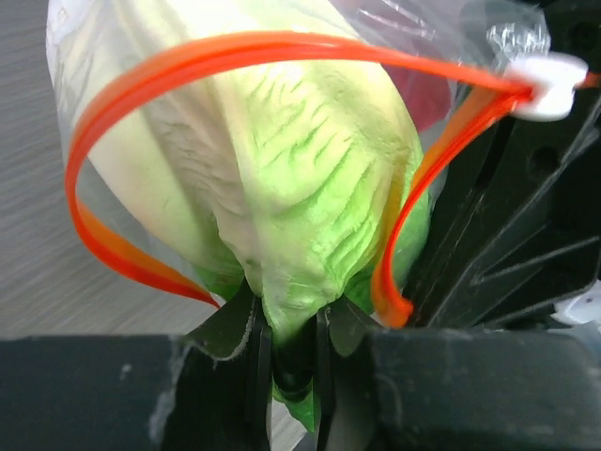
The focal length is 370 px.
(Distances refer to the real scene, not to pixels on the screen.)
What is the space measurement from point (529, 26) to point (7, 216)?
44.4cm

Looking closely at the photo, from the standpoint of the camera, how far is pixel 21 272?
35.4 cm

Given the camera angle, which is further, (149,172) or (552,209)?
(552,209)

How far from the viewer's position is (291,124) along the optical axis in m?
0.08

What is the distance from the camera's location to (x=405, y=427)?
31mm

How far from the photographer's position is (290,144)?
0.08 metres

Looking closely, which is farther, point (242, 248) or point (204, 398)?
point (242, 248)

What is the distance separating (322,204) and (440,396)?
0.202ft

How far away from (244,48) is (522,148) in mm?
85

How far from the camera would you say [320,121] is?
8.5 cm

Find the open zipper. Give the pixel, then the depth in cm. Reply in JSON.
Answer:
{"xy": [235, 52], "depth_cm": 7.7}

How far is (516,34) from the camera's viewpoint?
0.10 metres

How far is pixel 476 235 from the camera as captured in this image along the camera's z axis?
4.62 inches

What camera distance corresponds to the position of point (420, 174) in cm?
10.0

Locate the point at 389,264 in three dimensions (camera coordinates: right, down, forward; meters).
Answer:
(0.025, 0.011, 0.107)

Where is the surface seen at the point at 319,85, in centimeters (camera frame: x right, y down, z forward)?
(0.4, -3.2, 8.3)

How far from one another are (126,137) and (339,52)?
55mm

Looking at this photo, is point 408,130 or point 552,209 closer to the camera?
point 408,130
